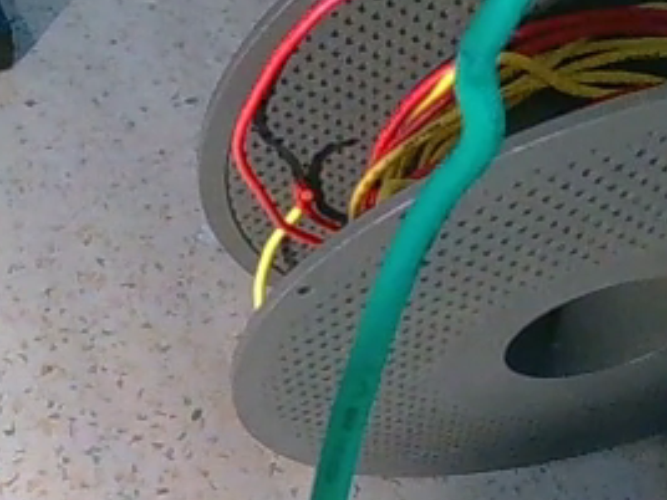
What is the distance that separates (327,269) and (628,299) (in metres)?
0.092

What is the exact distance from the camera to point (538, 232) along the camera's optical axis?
0.193 m

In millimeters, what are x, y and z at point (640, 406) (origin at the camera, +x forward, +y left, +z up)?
(278, -88, -45)

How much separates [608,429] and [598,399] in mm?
25

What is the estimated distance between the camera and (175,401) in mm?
325

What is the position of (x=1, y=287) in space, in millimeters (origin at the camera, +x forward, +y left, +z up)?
(333, 114, -13)

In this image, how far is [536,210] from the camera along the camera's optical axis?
18.7 cm

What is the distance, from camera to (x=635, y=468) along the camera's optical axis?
1.160 ft

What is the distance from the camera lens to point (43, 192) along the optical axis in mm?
358

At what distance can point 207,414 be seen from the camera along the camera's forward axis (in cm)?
32.5

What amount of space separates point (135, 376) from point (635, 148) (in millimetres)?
201

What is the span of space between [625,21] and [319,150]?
75 mm

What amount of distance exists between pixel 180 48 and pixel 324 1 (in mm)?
207

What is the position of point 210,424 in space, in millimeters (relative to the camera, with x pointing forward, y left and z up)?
(324, 42, -59)

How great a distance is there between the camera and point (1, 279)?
0.334m

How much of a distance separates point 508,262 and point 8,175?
22.3 cm

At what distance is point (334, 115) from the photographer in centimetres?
23.6

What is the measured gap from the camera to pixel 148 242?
1.170 feet
